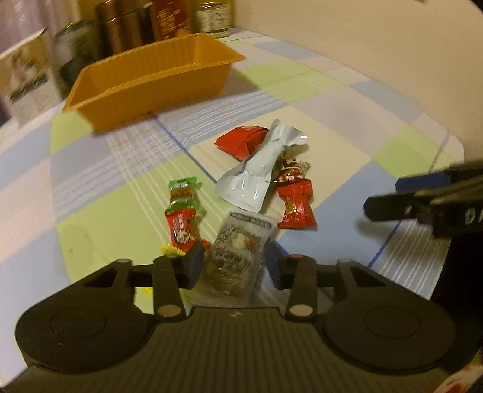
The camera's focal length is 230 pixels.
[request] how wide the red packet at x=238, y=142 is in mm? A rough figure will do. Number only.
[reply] 44
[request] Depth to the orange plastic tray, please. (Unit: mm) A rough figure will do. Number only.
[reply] 243
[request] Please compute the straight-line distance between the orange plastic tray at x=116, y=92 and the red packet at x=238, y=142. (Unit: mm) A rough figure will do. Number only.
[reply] 176
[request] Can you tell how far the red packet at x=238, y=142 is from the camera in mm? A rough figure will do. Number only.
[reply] 237
